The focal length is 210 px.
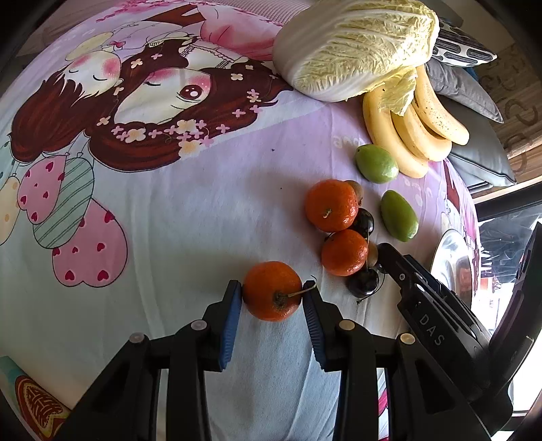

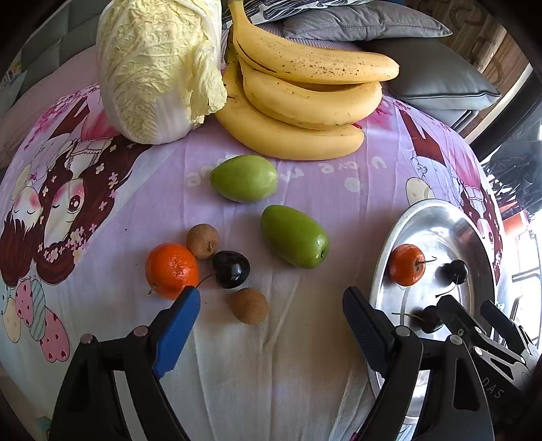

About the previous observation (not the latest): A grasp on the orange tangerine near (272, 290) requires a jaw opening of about 3.3 cm.
